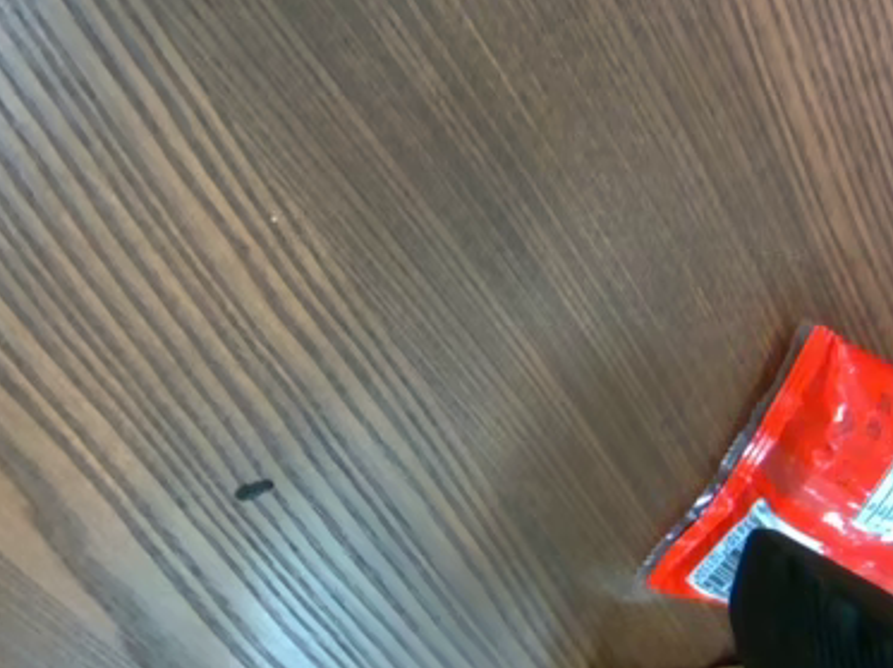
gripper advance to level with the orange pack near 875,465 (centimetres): 12.1
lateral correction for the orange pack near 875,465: right
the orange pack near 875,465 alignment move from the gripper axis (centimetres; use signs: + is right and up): 16.4, -7.9
